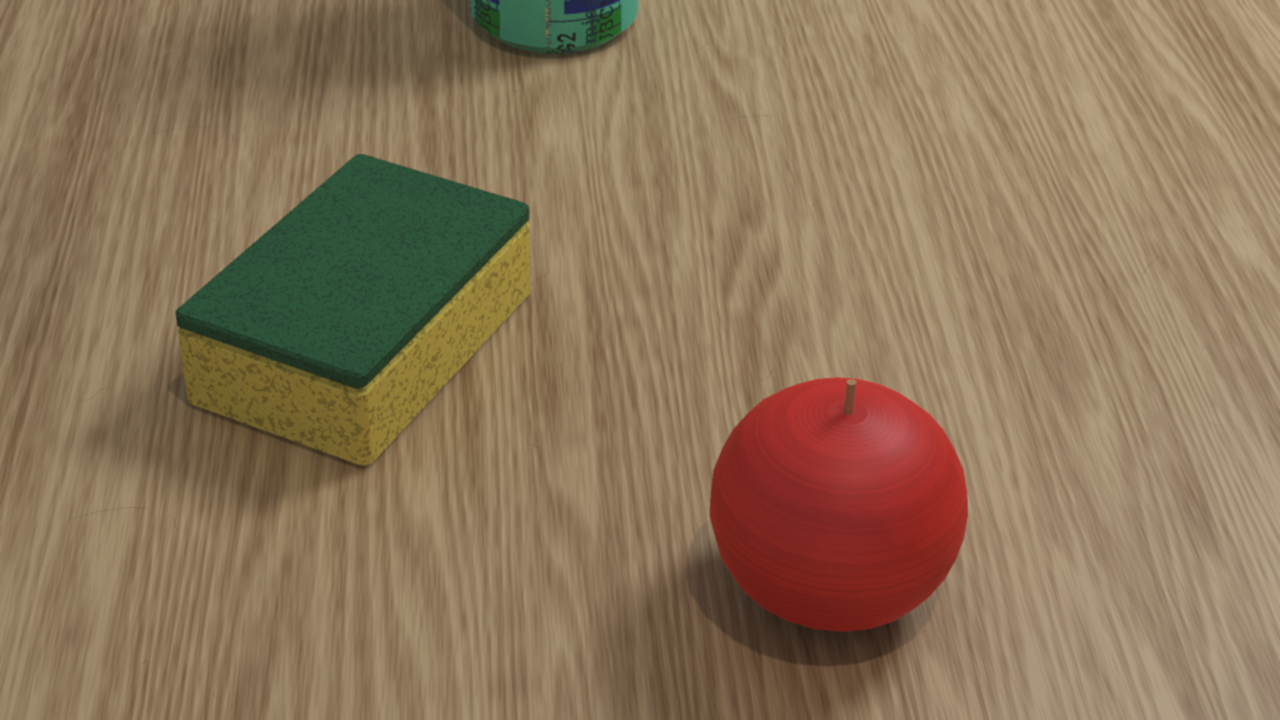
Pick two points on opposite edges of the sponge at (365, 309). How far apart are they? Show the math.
Real span ≈ 7.5 cm
Endpoints: (274, 225), (444, 383)
Apparent span = √((444 − 274)² + (383 − 225)²) = 232 px
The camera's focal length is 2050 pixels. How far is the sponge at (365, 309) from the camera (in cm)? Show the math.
Depth = focal length × real span / apparent span = 2050 × 7.5 / 232 = 66.3 cm
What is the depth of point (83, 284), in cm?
69.1
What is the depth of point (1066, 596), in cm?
58.4
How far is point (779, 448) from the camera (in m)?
0.539
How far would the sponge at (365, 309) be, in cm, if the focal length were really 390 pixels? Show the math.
Depth = focal length × real span / apparent span = 390 × 7.5 / 232 = 12.6 cm
